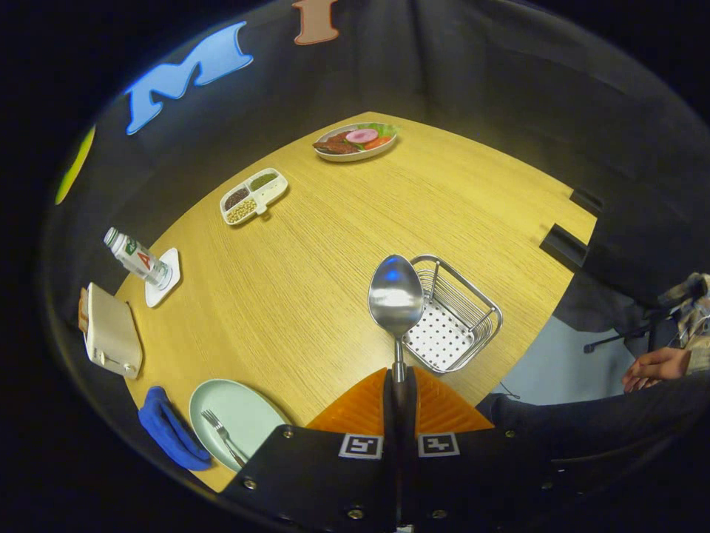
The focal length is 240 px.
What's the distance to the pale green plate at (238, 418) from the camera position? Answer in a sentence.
In camera coordinates, the pale green plate at (238, 418) has a depth of 0.227 meters.

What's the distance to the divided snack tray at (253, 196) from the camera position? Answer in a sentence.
In camera coordinates, the divided snack tray at (253, 196) has a depth of 0.469 meters.

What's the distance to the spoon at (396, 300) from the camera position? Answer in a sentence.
In camera coordinates, the spoon at (396, 300) has a depth of 0.151 meters.

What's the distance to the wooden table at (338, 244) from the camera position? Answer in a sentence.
In camera coordinates, the wooden table at (338, 244) has a depth of 0.350 meters.

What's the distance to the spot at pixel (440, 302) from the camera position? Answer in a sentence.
In camera coordinates, the spot at pixel (440, 302) has a depth of 0.256 meters.

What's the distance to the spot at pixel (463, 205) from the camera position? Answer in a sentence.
In camera coordinates, the spot at pixel (463, 205) has a depth of 0.334 meters.

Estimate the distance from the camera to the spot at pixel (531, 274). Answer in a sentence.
The distance from the camera to the spot at pixel (531, 274) is 0.243 meters.

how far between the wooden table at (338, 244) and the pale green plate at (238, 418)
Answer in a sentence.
A string stretched from the wooden table at (338, 244) to the pale green plate at (238, 418) would measure 0.316 meters.

